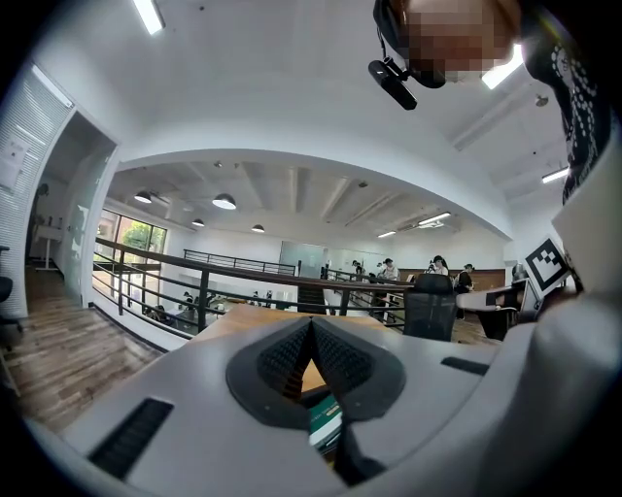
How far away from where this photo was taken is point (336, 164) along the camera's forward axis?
133.1cm

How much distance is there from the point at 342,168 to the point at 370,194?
3.533 meters

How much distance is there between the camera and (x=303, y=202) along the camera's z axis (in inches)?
230.98

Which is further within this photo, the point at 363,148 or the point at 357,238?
the point at 357,238

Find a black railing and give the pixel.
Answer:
(194, 272)

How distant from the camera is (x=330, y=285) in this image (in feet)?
4.055

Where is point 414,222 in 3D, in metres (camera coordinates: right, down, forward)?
(3.813, -0.881, 4.608)

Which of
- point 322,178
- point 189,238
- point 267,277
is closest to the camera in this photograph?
point 267,277

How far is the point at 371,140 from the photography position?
1369 millimetres

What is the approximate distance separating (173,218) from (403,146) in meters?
6.684

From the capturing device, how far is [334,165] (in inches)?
53.07

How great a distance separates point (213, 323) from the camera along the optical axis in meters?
0.589

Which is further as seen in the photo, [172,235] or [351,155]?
[172,235]

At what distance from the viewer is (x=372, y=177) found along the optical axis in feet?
4.677

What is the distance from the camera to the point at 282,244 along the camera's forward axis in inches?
264.28

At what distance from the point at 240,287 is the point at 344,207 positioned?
5.402 m

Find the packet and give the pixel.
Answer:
(327, 421)

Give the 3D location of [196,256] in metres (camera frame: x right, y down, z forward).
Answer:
(-5.137, 0.448, 5.734)

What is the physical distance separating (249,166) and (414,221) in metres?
5.852
